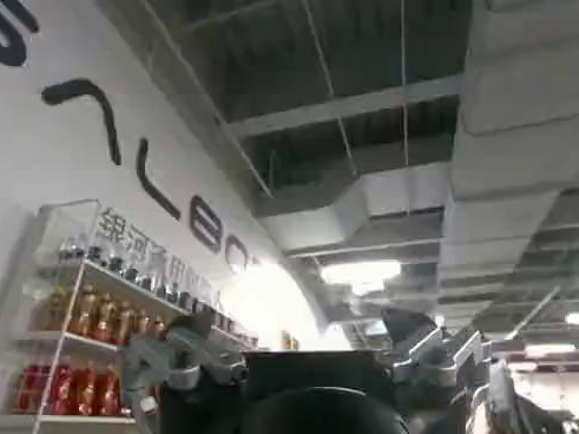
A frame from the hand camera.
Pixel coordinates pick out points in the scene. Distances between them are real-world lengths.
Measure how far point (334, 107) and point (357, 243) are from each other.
roughly 1.35 m
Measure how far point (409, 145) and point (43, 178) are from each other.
roughly 2.18 m
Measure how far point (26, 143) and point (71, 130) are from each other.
roughly 0.19 m
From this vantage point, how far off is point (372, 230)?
About 3.23 m from the camera.
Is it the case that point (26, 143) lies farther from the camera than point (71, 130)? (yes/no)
no
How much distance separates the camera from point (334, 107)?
It's roughly 2.21 m from the lens.
